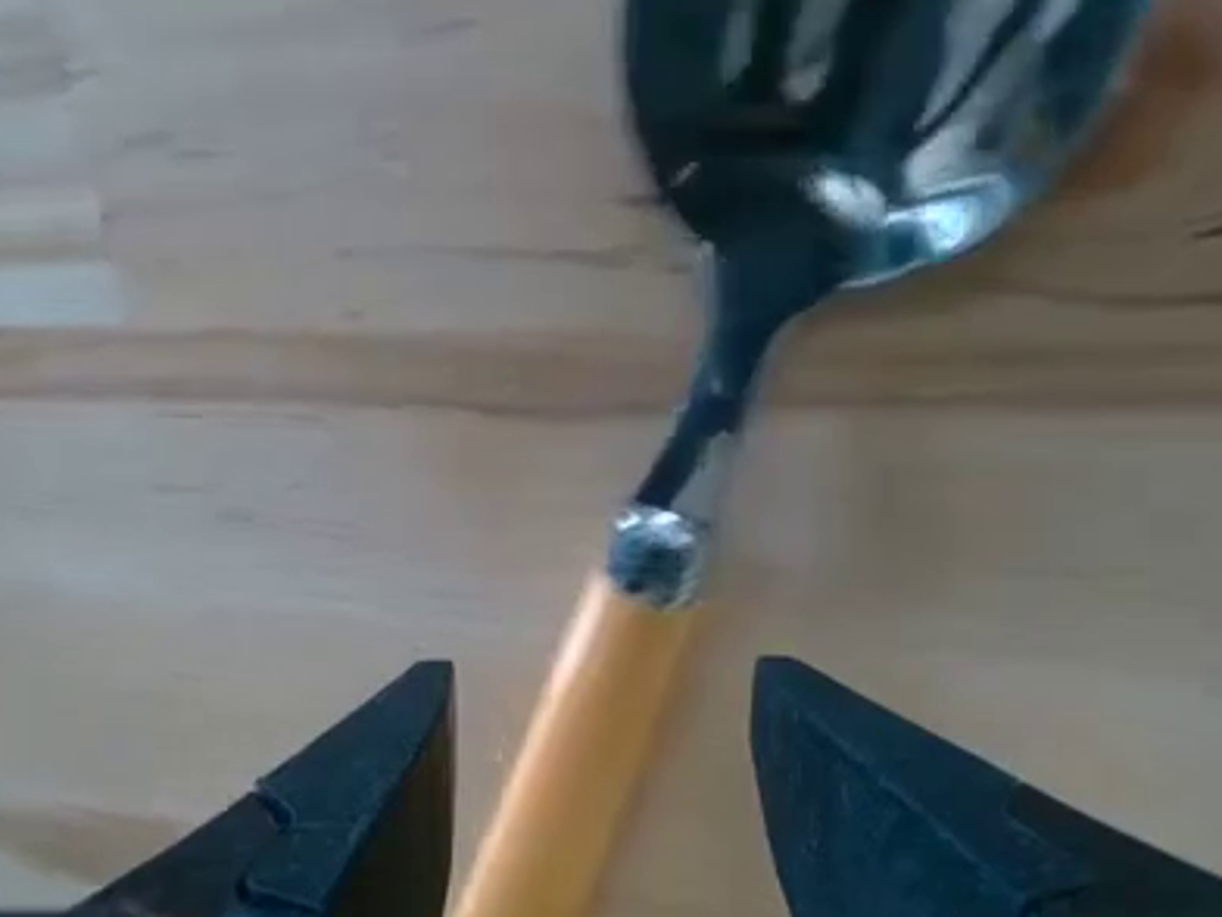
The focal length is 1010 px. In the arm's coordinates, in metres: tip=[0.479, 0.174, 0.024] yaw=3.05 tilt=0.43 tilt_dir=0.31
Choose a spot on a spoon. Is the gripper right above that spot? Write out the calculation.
Spoon: pixel (774, 269)
Going straight down, the gripper lands at: (667, 606)
Offset right in the image: about 0.007 m
Offset up in the image: about 0.042 m
Image right, in the arm's axes = (cos(yaw), sin(yaw)) = (cos(3.05), sin(3.05)) = (-0.996, 0.091)
Image up, in the arm's axes = (-sin(yaw), cos(yaw)) = (-0.091, -0.996)
Move = offset right * image right + offset up * image up = 0.007 * (-0.996, 0.091) + 0.042 * (-0.091, -0.996) = (-0.011, -0.041) m
Target = tip + move = (0.479, 0.174) + (-0.011, -0.041) = (0.468, 0.133) m
Length of the move = sqrt((-0.011)^2 + (-0.041)^2) = 0.042 m
Lined up (within 0.02 m)? 0.042 >= 0.02, so no
